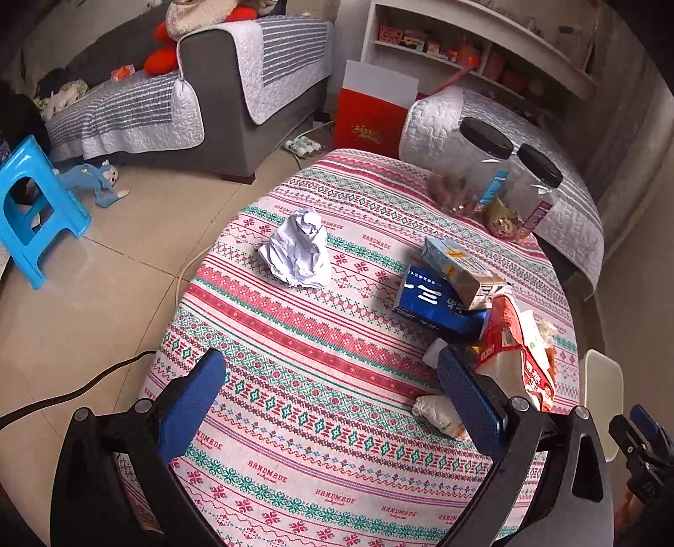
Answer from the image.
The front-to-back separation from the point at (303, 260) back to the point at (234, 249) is 0.05 m.
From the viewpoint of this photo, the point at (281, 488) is 0.18 m away.
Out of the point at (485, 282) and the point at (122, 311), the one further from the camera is the point at (122, 311).
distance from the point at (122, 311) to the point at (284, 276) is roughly 0.55 m
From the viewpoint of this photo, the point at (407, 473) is 0.20 m away.
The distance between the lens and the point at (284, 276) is 0.28 m.
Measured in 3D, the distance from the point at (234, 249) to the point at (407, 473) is 0.34 m.
